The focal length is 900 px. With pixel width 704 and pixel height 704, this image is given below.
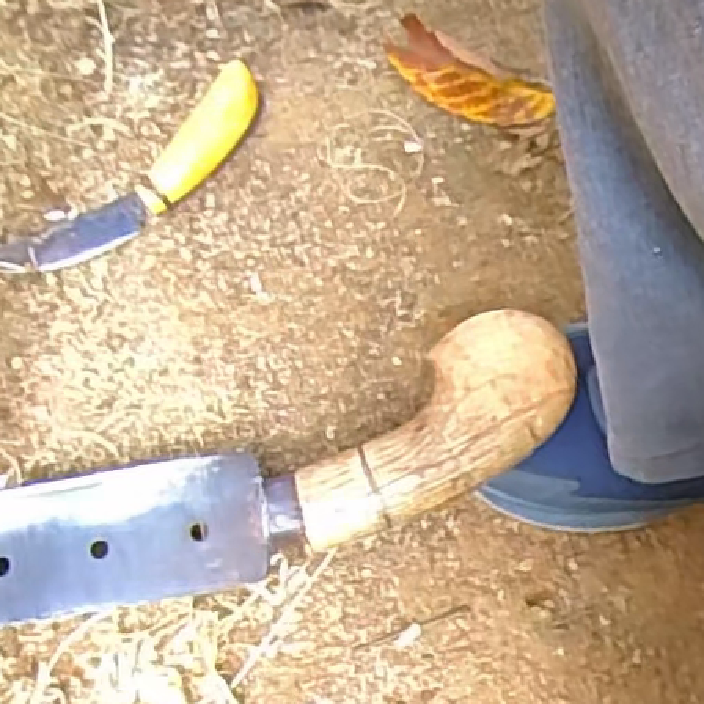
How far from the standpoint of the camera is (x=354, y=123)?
608 mm

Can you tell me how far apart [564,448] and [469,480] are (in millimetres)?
60

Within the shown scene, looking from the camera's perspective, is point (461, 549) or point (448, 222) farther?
point (448, 222)

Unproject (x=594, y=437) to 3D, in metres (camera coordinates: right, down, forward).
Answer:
(0.124, 0.044, 0.465)

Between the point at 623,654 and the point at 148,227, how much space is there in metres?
0.38

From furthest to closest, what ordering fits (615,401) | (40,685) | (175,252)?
(175,252)
(40,685)
(615,401)

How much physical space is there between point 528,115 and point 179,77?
0.784 ft

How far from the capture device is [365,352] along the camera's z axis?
0.54 meters

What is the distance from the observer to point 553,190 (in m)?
0.60

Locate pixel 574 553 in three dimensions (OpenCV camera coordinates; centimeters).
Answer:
(12.3, 11.2, 50.1)

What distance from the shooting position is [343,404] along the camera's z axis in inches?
20.48

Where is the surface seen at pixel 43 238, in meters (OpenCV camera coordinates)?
(-0.195, -0.072, 0.564)

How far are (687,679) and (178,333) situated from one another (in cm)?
34.0

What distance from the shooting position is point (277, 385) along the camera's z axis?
525 mm

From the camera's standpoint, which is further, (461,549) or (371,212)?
(371,212)

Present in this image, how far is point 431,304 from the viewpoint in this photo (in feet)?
1.82

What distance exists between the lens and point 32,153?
590mm

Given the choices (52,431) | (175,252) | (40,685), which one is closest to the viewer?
(40,685)

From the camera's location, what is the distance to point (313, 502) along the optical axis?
0.44m

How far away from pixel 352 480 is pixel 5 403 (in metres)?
0.22

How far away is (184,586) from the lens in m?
0.45

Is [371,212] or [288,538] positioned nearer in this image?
[288,538]

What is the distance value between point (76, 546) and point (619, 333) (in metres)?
0.29
